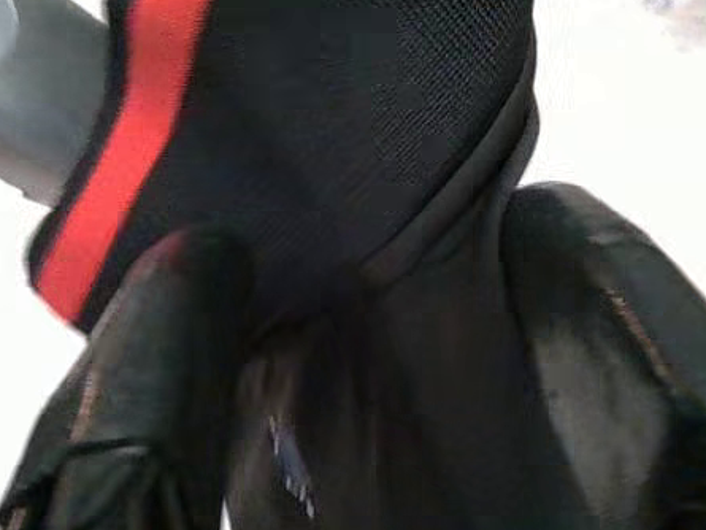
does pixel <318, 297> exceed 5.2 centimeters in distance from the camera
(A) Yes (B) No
A
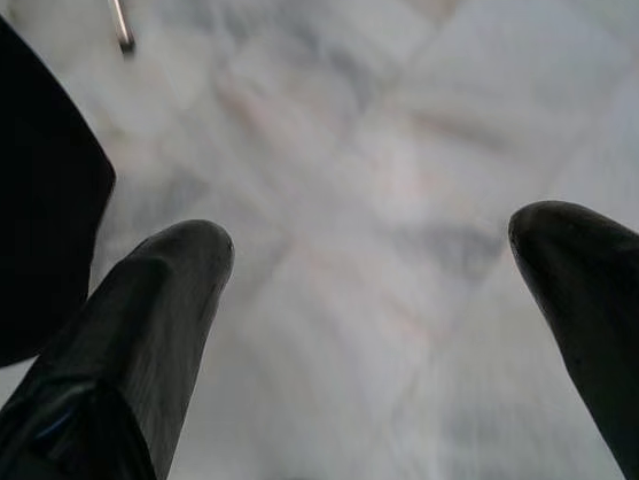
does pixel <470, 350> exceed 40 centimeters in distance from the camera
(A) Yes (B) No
A
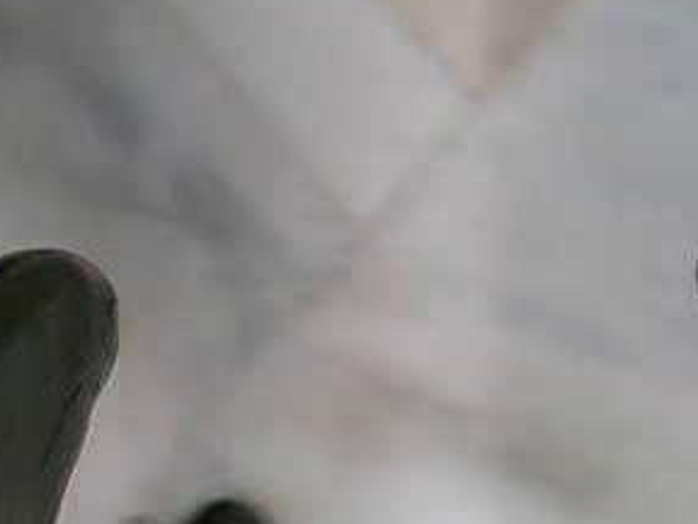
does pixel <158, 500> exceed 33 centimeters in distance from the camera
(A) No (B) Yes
B
